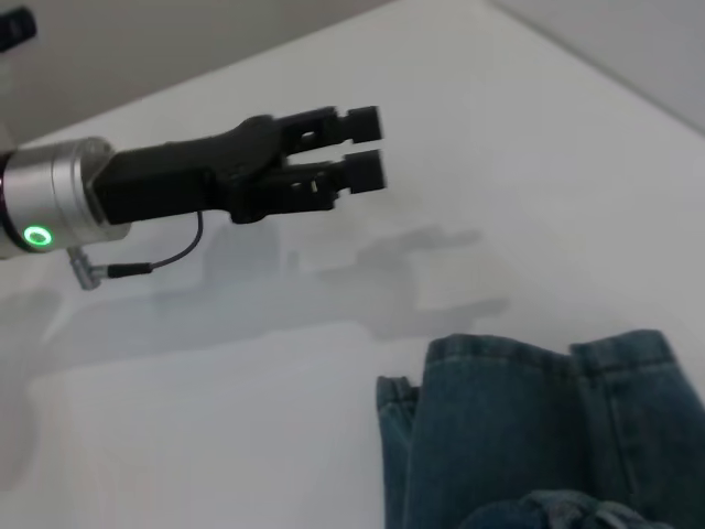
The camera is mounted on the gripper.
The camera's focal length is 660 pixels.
Compared with the spot at column 253, row 112, is the spot at column 408, row 435 closer to the camera?
A: No
B: Yes
B
Length of the straight line joining the shorts near column 552, row 431 and the spot at column 56, row 303?
A: 372 mm
B: 194 mm
A
Report the point-to-point distance between the spot at column 506, row 285 and the spot at column 142, row 419.
A: 80 mm
B: 241 mm
C: 138 mm
D: 418 mm
B
Using depth, how far is the spot at column 408, row 435 from the spot at column 593, row 467?
A: 56 mm
B: 87 mm
C: 23 mm
D: 36 mm
B
How far does the camera sit from the shorts near column 552, row 431?
A: 317 mm
B: 170 mm
C: 91 mm
A
Estimate how far from the lens the spot at column 432, row 470 is.
A: 185 mm
B: 309 mm
B
